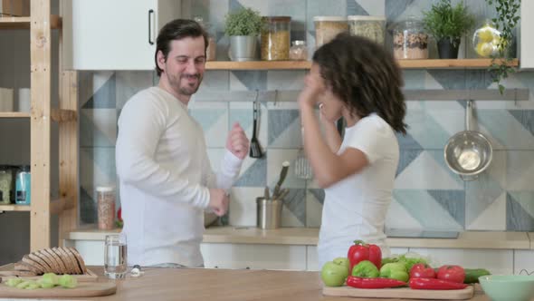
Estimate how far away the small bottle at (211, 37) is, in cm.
400.8
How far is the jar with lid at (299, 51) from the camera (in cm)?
394.3
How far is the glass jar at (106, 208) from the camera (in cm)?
406.6
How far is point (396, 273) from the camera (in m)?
2.15
